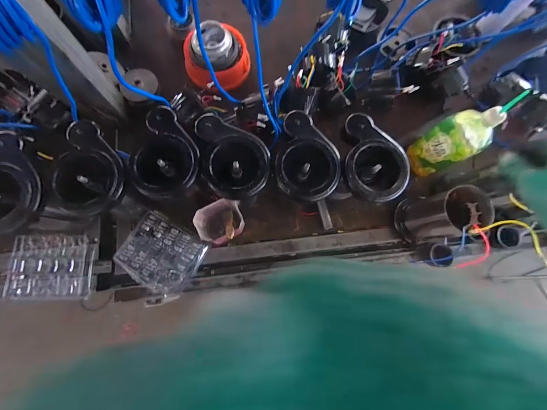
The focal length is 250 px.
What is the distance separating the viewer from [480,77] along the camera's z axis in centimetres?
72.6

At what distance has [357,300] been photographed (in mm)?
578

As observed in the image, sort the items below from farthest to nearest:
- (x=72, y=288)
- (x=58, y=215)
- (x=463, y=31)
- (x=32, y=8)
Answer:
1. (x=463, y=31)
2. (x=72, y=288)
3. (x=58, y=215)
4. (x=32, y=8)

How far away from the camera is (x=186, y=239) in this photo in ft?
1.836

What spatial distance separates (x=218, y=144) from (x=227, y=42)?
1.075ft

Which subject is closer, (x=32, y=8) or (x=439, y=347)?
(x=32, y=8)

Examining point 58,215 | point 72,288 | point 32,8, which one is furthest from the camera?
point 72,288

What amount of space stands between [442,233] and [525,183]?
11.28 inches

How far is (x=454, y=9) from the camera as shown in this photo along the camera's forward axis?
27.91 inches

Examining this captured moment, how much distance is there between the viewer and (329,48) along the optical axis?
608 millimetres

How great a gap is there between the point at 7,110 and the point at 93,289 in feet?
1.528

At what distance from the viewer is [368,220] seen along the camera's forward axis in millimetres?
613

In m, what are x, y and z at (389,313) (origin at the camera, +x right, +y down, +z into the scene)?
(0.263, 0.247, 0.564)

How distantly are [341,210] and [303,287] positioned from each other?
207mm

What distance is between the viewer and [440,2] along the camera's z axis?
71.2cm

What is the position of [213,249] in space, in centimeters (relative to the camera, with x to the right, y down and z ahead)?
(-13.7, 10.2, 57.2)

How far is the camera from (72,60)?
1.411ft

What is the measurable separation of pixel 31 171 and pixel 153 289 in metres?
0.305

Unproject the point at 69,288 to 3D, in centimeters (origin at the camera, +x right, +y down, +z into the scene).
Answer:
(-44.0, 18.0, 53.7)

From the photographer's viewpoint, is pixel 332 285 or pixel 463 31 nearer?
pixel 332 285

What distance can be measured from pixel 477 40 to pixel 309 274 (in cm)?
75.0

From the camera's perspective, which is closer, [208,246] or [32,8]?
[32,8]

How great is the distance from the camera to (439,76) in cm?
60.9
